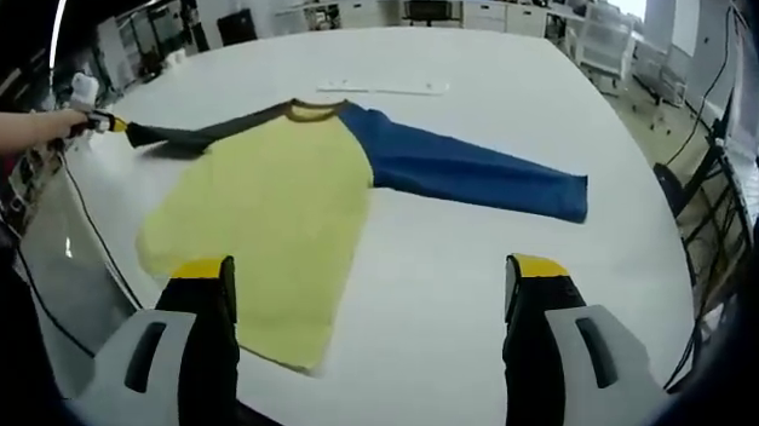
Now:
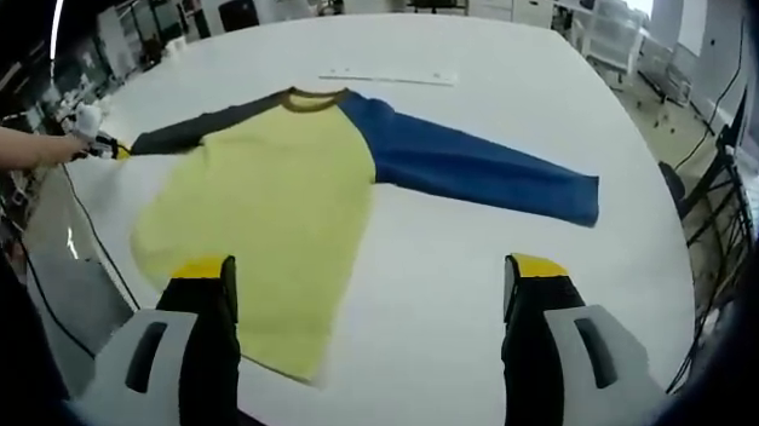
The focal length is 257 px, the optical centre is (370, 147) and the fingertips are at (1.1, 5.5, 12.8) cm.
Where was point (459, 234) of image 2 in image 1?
[453, 233]
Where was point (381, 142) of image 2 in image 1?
[379, 149]
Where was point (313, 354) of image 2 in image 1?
[313, 347]
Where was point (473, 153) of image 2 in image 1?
[465, 157]
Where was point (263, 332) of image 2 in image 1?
[262, 326]
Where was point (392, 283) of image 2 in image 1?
[390, 280]
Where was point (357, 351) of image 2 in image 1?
[356, 344]
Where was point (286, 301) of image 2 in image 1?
[286, 298]
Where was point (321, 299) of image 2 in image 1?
[321, 297]
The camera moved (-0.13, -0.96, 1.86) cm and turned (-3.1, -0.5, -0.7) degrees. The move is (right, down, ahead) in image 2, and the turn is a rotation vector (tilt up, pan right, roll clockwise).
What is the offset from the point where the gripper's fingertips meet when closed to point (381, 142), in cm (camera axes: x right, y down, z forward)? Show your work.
In image 1: (379, 149)
Lens distortion: small
Without the rotation = (379, 149) rotated by (3.1, 0.5, 0.7) degrees = (381, 135)
Disparity in y = 135 - 142 = -7 px, too small to triangulate
Depth ≈ 35.5 cm
Right of the camera = (x - centre x) * depth / focal length = (381 - 370) * 35.5 / 257 = 1.5 cm
Down from the camera = (y - centre y) * depth / focal length = (142 - 147) * 35.5 / 257 = -0.7 cm
From the fingertips = (right, down, depth) - fingertips = (1.5, -0.7, 35.5) - (1.1, 5.5, 12.8) = (0.4, -6.2, 22.7) cm
Would the fingertips close on that exact spot? no
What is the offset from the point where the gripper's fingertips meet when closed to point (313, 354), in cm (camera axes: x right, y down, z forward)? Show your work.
In image 1: (313, 347)
Lens distortion: too large to triangulate
Depth ≈ 16.3 cm
Right of the camera ≈ -4.9 cm
Down from the camera ≈ 17.8 cm
From the fingertips = (right, down, depth) - fingertips = (-4.9, 17.8, 16.3) - (1.1, 5.5, 12.8) = (-6.0, 12.3, 3.5) cm
Would the fingertips close on that exact spot? no
